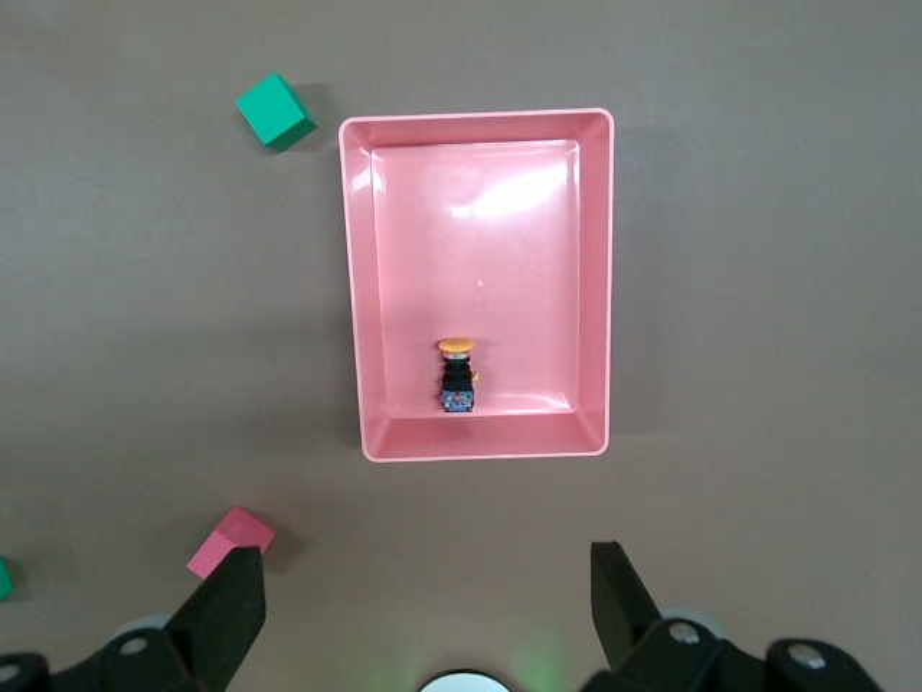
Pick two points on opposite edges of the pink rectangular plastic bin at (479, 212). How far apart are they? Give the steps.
Real size ≈ 32.2 cm
Edge pixels: (476, 115), (488, 457)
Size in pixels = √((488 - 476)² + (457 - 115)²) = 342 px
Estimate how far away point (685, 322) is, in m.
0.613
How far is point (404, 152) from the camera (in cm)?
57.8
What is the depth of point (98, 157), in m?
0.583
